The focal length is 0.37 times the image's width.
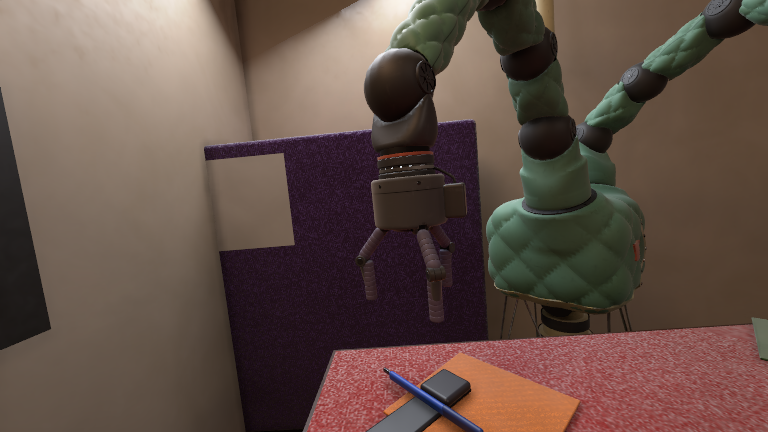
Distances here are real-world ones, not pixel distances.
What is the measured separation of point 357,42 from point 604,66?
1.221 metres

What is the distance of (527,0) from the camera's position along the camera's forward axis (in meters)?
0.516

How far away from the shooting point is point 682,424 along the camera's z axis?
32.4 cm

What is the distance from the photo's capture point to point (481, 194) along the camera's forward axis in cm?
157.6

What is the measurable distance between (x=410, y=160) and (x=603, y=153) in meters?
0.907

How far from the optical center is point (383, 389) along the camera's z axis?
42.3cm

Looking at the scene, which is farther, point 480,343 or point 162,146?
point 162,146

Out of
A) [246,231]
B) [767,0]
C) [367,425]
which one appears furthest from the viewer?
[246,231]

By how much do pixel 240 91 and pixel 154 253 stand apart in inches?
37.42

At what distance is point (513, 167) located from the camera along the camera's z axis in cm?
155.5

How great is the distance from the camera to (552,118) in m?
0.662

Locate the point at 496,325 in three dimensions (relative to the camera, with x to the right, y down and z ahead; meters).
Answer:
(0.610, 0.594, 1.646)

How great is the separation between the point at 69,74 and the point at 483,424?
1.073m

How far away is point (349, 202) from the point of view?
3.857 feet

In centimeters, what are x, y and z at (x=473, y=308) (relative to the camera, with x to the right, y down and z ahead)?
(35.4, 36.6, 120.0)

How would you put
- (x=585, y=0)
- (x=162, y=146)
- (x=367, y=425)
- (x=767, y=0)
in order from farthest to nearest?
(x=585, y=0) → (x=162, y=146) → (x=767, y=0) → (x=367, y=425)

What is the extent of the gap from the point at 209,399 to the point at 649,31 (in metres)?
2.480

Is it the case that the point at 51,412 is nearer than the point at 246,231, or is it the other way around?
the point at 51,412

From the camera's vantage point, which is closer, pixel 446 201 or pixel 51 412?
pixel 446 201

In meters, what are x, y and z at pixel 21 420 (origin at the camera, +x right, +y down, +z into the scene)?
(-0.674, 0.380, 0.565)

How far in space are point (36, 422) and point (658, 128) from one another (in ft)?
7.818

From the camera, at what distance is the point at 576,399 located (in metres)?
0.366

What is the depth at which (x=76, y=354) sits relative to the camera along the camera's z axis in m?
0.667
